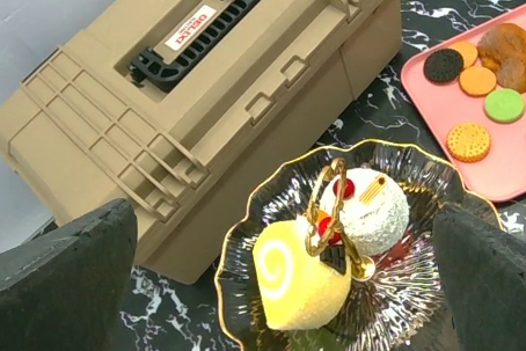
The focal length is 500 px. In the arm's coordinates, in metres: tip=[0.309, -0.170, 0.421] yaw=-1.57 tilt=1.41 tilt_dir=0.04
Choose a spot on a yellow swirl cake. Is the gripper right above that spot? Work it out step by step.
Yellow swirl cake: at (305, 289)
Going straight down, the gripper lands at: (359, 321)
Gap right in the picture ≈ -0.022 m
Gap up in the picture ≈ 0.010 m
Picture right, in the arm's axes = (cos(yaw), sin(yaw)) = (cos(-1.57), sin(-1.57)) = (0.001, -1.000)
Picture up, in the arm's axes = (-sin(yaw), cos(yaw)) = (1.000, 0.001)
Move = gap right × picture right + gap up × picture up = -0.022 × (0.001, -1.000) + 0.010 × (1.000, 0.001) = (0.010, 0.022) m
Target = tip + move = (0.309, -0.170) + (0.010, 0.022) = (0.319, -0.148) m
Distance to move = √(0.010² + 0.022²) = 0.024 m
Lined up (within 0.02 m)? 0.024 ≥ 0.02, so no
